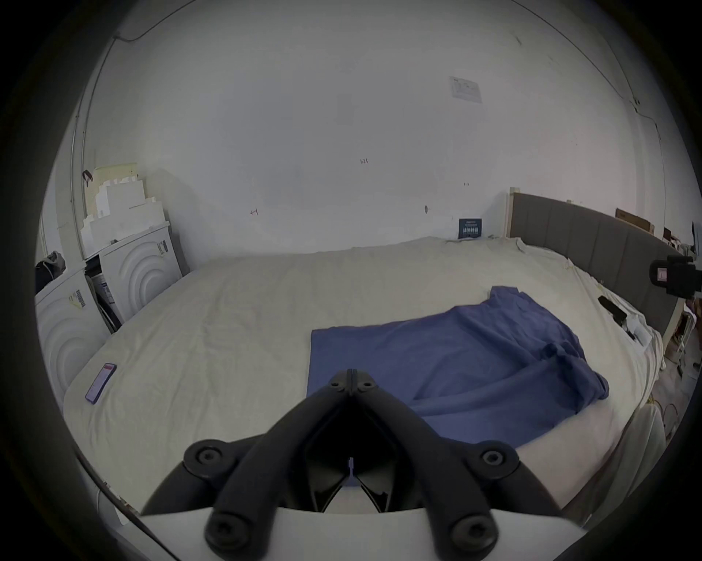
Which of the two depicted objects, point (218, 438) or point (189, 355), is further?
point (189, 355)

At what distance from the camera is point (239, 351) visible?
41.8cm

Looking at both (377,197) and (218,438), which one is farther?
(377,197)

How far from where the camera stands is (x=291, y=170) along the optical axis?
0.981 meters

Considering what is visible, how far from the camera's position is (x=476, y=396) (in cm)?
27.6

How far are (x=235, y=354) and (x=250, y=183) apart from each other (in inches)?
38.31

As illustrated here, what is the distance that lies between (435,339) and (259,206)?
1.099 m

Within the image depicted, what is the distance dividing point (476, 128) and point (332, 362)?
4.679ft

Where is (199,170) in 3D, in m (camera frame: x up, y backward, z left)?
(0.676, -0.920, 0.930)

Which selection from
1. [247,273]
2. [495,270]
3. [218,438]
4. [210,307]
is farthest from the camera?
[247,273]

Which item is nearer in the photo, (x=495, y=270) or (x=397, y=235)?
(x=495, y=270)

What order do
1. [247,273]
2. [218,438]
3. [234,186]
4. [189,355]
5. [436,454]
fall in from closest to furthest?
[436,454], [218,438], [189,355], [247,273], [234,186]

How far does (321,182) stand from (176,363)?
102.1 cm

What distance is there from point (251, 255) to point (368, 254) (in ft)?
2.374

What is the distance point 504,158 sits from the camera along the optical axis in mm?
942

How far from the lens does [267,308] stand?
58.4 centimetres

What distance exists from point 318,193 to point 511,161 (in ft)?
4.184

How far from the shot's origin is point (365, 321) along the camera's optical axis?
0.497 m

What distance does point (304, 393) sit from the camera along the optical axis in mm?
324

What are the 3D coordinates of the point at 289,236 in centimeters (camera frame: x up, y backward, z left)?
(25.6, -113.7, 35.7)

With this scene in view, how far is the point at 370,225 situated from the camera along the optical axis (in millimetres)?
1130

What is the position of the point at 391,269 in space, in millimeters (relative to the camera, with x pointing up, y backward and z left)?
(43, -773, -150)

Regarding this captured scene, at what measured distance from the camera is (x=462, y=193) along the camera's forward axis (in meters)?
1.056
